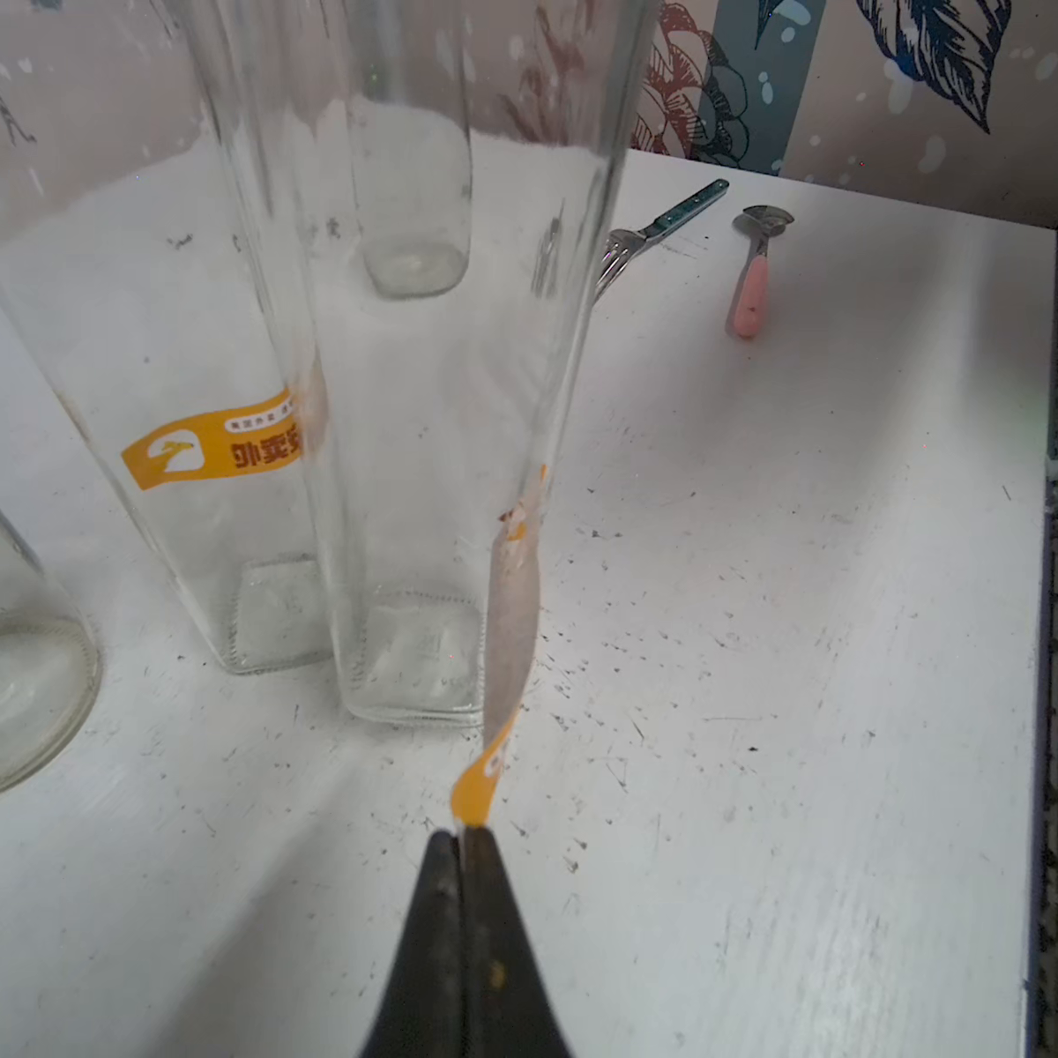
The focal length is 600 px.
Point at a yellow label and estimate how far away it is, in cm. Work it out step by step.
Pixel: (234, 443)
Edge pixels: (129, 471), (297, 425)
Span in pixels = √((297 - 129)² + (471 - 425)²) = 174 px
Real span ≈ 4.1 cm
Distance = focal length · real span / span in pixels = 600 · 4.1 / 174 = 14.1 cm
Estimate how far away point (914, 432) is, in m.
0.303
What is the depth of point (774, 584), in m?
0.247
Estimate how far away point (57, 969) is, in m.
0.169
